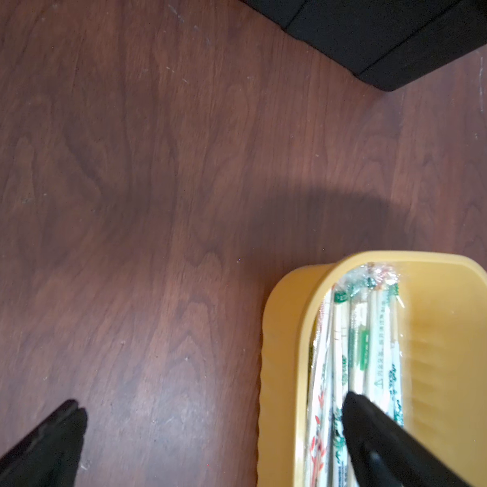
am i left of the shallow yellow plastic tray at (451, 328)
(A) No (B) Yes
B

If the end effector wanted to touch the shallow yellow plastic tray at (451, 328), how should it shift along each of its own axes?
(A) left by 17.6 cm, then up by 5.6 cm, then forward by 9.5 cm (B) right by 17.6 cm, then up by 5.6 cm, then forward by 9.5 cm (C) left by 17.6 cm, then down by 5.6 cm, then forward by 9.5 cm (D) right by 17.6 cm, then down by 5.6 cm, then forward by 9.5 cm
D

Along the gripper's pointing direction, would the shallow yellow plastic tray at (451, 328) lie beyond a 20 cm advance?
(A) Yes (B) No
B

